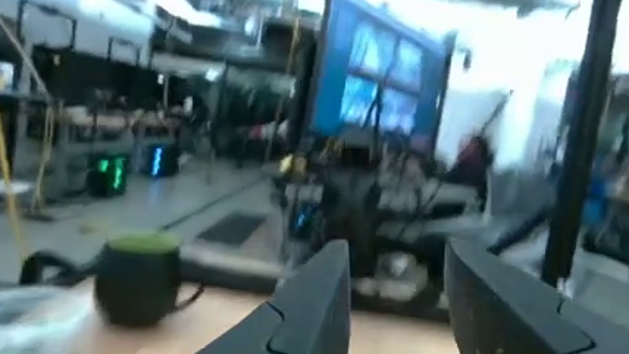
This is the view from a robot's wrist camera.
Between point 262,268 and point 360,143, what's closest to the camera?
point 360,143
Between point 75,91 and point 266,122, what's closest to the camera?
point 75,91
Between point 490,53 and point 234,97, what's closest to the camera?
point 490,53
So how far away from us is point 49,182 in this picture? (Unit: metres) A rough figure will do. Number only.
3.9
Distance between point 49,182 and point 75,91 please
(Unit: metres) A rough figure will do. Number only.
0.8
